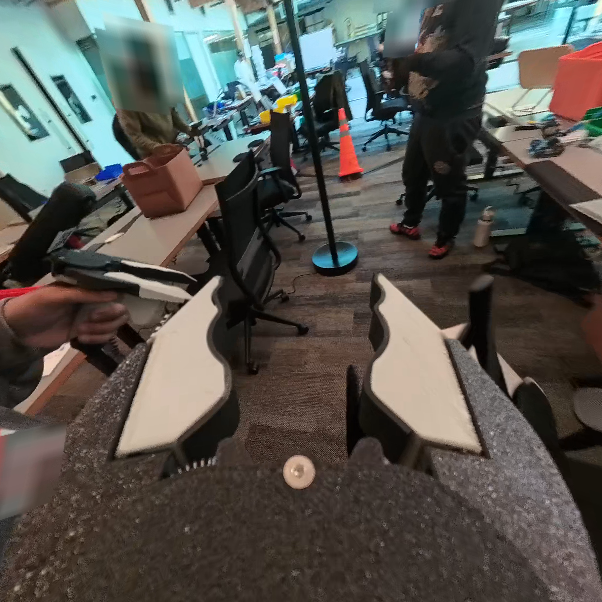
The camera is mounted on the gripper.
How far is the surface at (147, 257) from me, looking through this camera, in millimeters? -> 1316 mm
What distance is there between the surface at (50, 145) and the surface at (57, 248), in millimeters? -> 7062 mm
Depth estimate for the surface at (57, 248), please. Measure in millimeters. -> 311 mm
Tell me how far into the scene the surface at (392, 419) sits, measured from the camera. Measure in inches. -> 2.6 in
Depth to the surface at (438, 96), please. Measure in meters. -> 1.381 m
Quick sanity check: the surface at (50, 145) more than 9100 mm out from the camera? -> no
